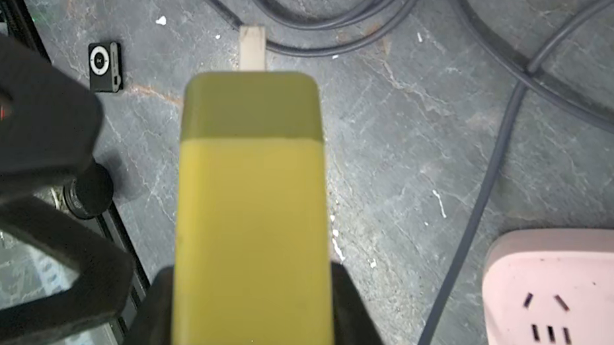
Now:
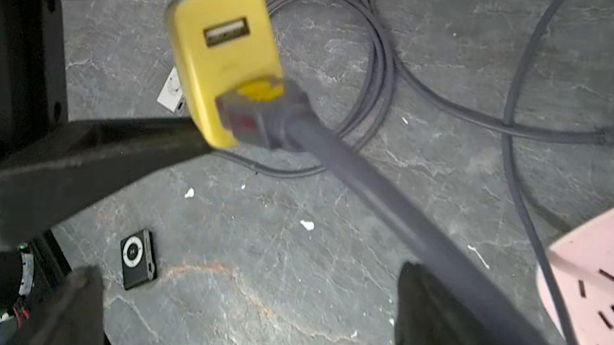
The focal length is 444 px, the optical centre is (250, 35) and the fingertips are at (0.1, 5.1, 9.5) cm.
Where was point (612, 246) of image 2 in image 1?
[584, 284]
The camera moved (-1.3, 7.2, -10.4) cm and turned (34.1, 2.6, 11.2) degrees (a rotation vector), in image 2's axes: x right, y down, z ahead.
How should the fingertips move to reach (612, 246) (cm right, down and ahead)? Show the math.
Match in image 1: (584, 284)
Lens distortion: small
Without the rotation = (584, 284) rotated by (-34.1, -2.6, -11.2) degrees = (896, 701)
Parallax in y = 701 - 246 = 455 px
Pixels from centre = 701 - 35 = 666 px
Depth = (focal length * move down - pixels from centre * move ahead) / parallax = (444 * 7.2 - 666 * (-10.4)) / 455 = (3196.8 - (-6926.4)) / 455 = 10123.2 / 455 = 22.2 cm
Right of the camera: about 18.1 cm
Down from the camera: about 9.9 cm
From the fingertips = (right, down, depth) - fingertips = (18.1, 9.9, 22.2) - (0.1, 5.1, 9.5) = (18.0, 4.8, 12.7) cm
Between the fingers? no
